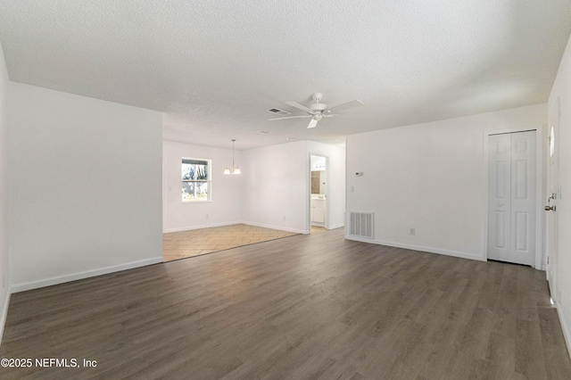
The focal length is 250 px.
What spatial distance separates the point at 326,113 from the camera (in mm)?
3717

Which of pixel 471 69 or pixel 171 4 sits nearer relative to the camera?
pixel 171 4

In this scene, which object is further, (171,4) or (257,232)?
(257,232)

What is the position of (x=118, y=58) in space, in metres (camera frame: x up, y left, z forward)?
(1.31, 1.67, 2.53)

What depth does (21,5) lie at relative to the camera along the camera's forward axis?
1785 millimetres

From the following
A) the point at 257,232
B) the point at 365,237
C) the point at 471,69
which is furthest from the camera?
the point at 257,232

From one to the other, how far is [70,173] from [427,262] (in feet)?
18.3

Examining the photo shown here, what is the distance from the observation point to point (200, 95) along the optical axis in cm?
350

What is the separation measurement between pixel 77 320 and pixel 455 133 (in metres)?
6.02

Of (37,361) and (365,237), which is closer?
(37,361)

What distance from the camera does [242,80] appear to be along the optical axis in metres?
3.01

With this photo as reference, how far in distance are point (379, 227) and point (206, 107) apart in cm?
432

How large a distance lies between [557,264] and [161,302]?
167 inches

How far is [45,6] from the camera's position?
180cm

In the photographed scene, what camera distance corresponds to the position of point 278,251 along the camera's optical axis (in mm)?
5008

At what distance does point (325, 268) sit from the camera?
13.3 feet

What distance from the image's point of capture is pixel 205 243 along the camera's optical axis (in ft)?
19.0

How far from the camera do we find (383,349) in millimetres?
2029

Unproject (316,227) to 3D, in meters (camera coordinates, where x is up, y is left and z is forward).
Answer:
(-1.17, -0.97, 8.05)

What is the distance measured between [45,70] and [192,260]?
10.5 feet

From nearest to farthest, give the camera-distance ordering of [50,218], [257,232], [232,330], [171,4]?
[171,4] < [232,330] < [50,218] < [257,232]

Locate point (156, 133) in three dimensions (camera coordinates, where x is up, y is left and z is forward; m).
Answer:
(0.95, 2.17, 4.29)

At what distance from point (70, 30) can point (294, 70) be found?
1.97 metres
